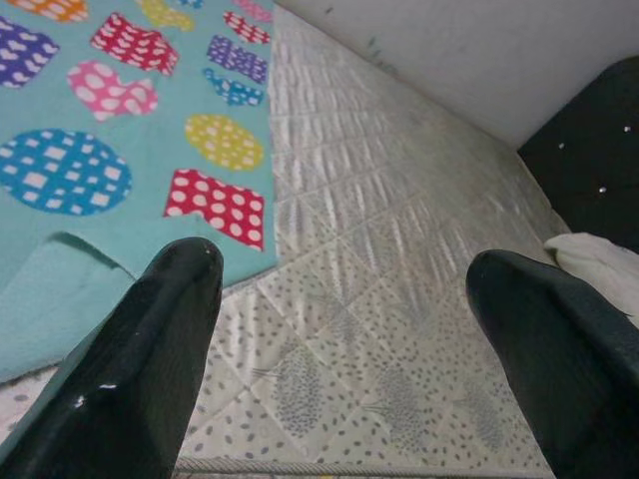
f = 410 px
- How much distance separates the camera from the spot at (422, 265)?
- Approximately 74.6cm.
- From the viewpoint of this shot, is the spot at (249, 273) under 20cm away? Yes or no?
- No.
- What depth does the camera see the spot at (251, 87) at?
- It's roughly 81.9cm from the lens.
